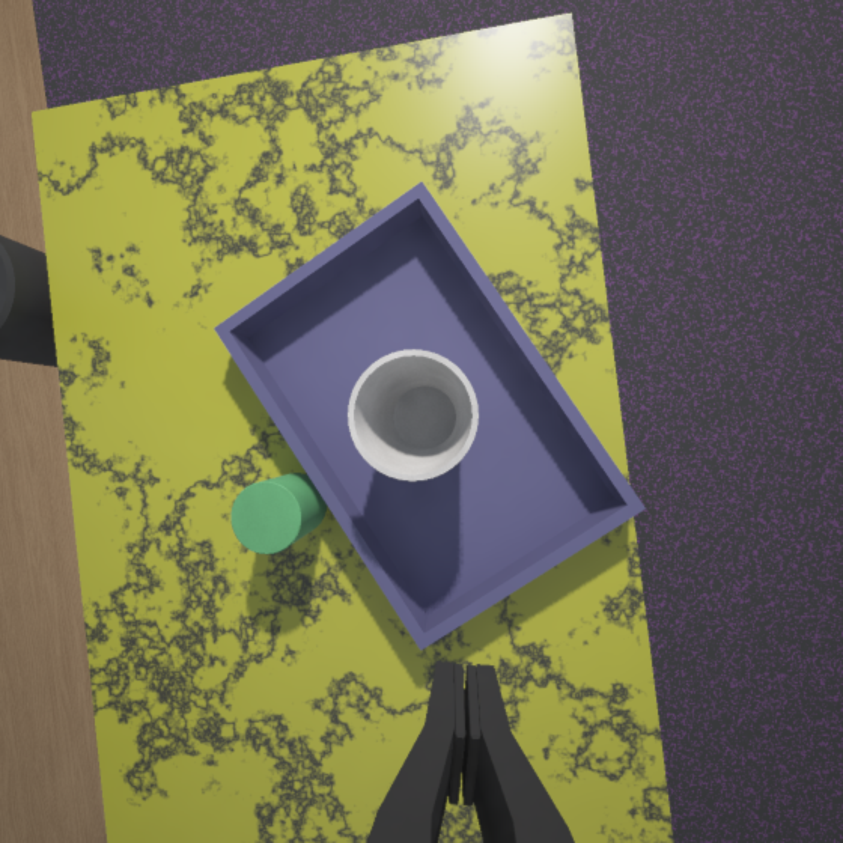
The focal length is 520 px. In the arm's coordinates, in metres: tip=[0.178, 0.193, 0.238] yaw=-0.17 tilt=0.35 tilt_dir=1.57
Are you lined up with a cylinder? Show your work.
Cylinder: at (277, 512)
Spot straight below the gripper: (465, 522)
Error right in the picture: about -0.107 m
Error up in the picture: about 0.006 m
Picture right, in the arm's axes = (cos(yaw), sin(yaw)) = (cos(-0.17), sin(-0.17)) = (0.986, -0.169)
Picture up, in the arm's axes = (-sin(yaw), cos(yaw)) = (0.169, 0.986)
Move = error right * picture right + error up * picture up = -0.107 * (0.986, -0.169) + 0.006 * (0.169, 0.986) = (-0.104, 0.024) m
Goal = tip + move = (0.178, 0.193) + (-0.104, 0.024) = (0.074, 0.217) m
Length of the move = sqrt((-0.104)^2 + 0.024^2) = 0.107 m
Lined up (within 0.02 m)? 0.107 >= 0.02, so no
